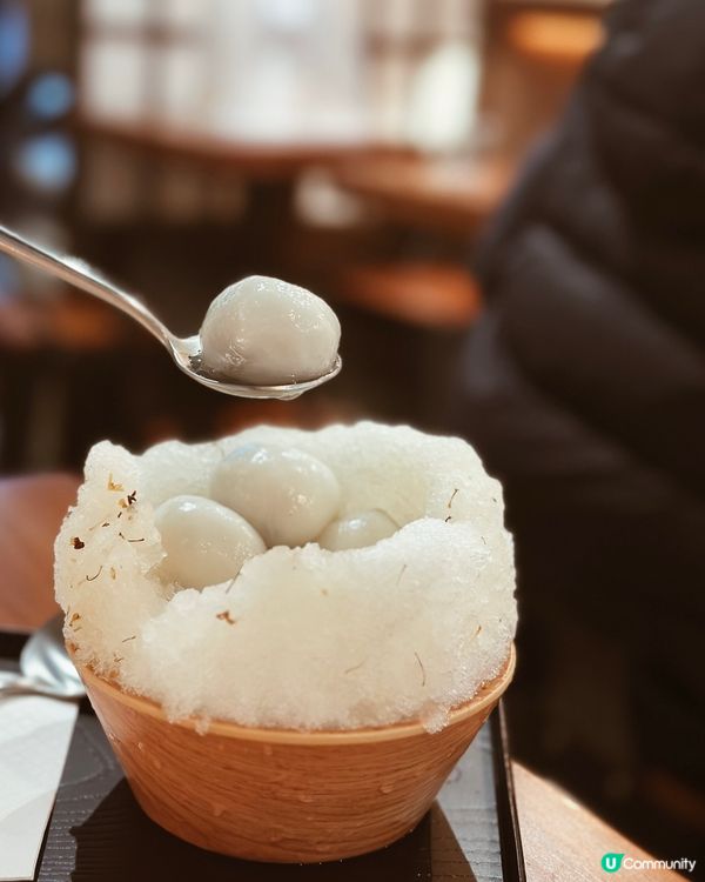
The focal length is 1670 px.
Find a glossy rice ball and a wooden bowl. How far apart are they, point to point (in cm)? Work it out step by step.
Glossy rice ball: at (269, 333), depth ≈ 46.4 cm
Wooden bowl: at (283, 777), depth ≈ 40.9 cm
Difference in the image plane ≈ 11.2 cm
Depth difference = 46.4 - 40.9 = 5.5 cm
Distance = sqrt(difference in the image plane^2 + depth difference^2) = sqrt(11.2^2 + 5.5^2) = 12.5 cm
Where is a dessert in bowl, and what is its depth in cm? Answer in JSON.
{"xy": [289, 628], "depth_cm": 40.7}
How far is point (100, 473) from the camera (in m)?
0.438
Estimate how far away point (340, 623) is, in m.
0.409
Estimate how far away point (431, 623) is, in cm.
41.6
